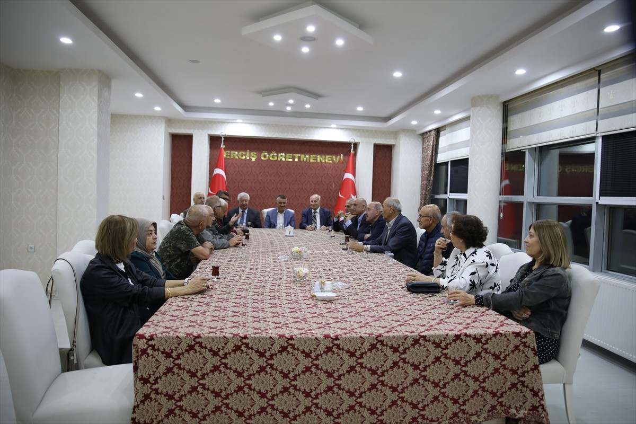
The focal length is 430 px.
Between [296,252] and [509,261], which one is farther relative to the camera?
[296,252]

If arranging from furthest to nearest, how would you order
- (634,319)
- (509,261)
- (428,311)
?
(634,319)
(509,261)
(428,311)

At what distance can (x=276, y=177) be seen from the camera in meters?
10.1

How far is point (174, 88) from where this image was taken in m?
7.47

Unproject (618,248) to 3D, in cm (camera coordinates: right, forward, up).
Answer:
(317, 448, -38)

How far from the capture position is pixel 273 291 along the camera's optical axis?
2494 millimetres

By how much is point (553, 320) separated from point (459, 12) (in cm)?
301

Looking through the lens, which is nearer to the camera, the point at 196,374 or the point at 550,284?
the point at 196,374

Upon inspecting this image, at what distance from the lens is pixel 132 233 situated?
232 cm

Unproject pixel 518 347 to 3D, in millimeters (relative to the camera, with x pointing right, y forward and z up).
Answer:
(864, 1840, -585)

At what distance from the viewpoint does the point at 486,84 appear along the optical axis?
18.8 ft

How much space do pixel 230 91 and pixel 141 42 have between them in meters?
2.48

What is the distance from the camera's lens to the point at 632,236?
14.1ft

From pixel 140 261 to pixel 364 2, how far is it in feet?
9.74

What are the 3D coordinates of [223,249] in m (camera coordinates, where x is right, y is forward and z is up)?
(-0.97, 4.38, -0.38)

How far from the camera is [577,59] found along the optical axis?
15.3 feet

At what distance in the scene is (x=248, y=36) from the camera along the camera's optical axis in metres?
4.47

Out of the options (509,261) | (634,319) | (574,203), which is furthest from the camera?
(574,203)

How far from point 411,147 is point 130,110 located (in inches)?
238

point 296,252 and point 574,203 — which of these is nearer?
point 296,252

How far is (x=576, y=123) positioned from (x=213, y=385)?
196 inches

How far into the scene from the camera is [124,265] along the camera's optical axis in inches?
96.0

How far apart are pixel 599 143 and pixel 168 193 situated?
8.24 metres
